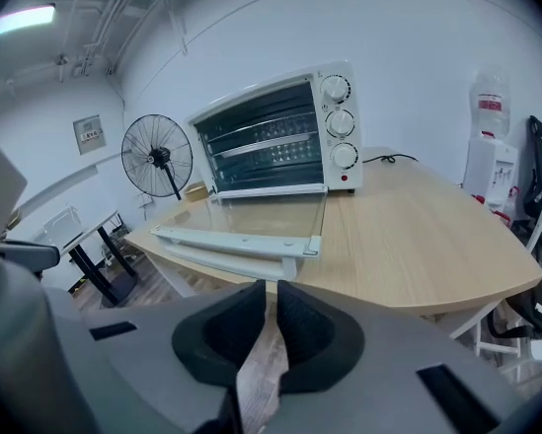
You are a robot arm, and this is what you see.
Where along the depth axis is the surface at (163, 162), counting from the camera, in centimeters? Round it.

117 cm.

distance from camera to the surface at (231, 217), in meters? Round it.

0.35 m.

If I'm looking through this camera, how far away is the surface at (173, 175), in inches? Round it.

51 in.

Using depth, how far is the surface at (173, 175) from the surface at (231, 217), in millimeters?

1354 mm.

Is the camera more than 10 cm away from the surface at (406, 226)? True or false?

True.

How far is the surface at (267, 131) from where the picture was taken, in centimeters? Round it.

32 cm.

